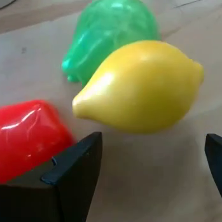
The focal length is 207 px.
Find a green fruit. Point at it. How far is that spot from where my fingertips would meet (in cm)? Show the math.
Where the fingertips would meet: at (153, 145), depth ≈ 11.0 cm
Green fruit: at (111, 31), depth ≈ 11.0 cm
Forward = object depth - fingertip depth = 11.0 - 11.0 = 0.0 cm
Right of the fingertips ≈ -2.3 cm
Down from the fingertips ≈ -6.1 cm
Total distance = sqrt(forward^2 + right^2 + down^2) = sqrt(0.0^2 + (-2.3)^2 + (-6.1)^2) = 6.5 cm
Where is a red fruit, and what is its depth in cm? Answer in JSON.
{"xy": [2, 139], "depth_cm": 9.0}
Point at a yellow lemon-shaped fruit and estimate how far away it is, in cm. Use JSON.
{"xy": [139, 85], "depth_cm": 8.0}
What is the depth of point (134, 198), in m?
0.11
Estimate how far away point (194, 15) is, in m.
0.14
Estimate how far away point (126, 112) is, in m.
0.09
